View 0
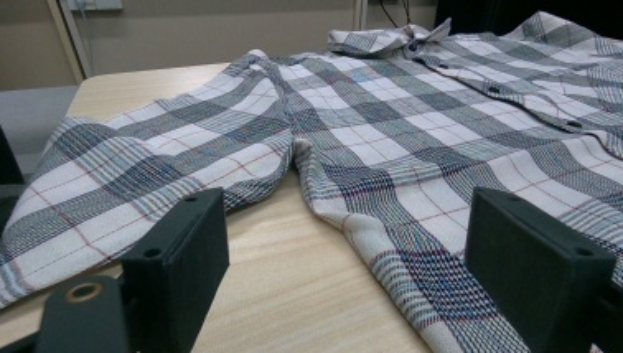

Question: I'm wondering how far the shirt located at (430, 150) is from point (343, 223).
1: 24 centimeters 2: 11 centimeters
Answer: 2

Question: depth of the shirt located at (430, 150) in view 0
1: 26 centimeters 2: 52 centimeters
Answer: 1

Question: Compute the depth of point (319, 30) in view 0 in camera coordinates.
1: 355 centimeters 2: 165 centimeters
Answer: 2

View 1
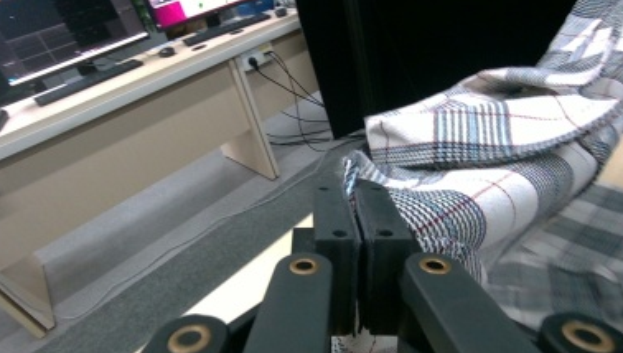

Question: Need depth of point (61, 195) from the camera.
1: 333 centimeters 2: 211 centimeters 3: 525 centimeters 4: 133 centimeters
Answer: 4

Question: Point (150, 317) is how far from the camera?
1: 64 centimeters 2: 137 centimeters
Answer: 2

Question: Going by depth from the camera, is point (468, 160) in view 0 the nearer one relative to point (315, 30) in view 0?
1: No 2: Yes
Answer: 2

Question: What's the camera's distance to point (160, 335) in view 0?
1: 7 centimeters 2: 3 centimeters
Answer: 1

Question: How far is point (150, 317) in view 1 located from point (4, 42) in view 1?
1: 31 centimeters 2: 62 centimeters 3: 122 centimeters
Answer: 3

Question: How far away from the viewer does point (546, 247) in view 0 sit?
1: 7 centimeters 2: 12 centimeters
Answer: 1

